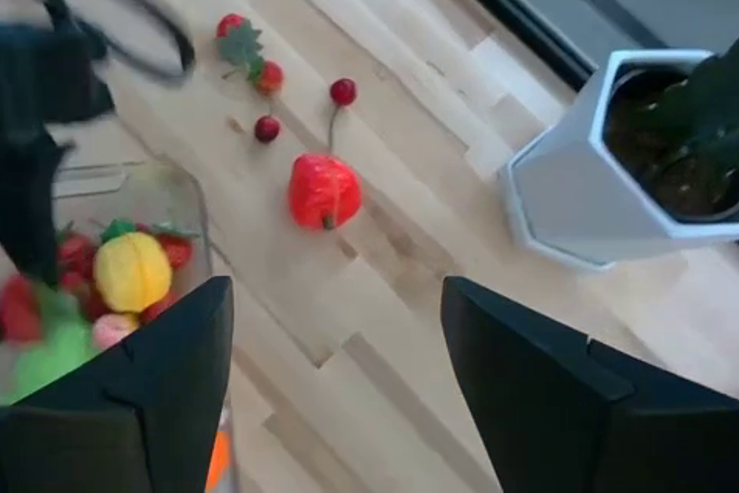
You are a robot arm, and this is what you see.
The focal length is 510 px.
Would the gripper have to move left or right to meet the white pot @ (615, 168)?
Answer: Right.
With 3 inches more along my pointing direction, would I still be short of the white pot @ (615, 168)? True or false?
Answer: True.
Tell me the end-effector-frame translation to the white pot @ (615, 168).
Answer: Right: 7.1 inches; down: 1.1 inches; forward: 7.9 inches.
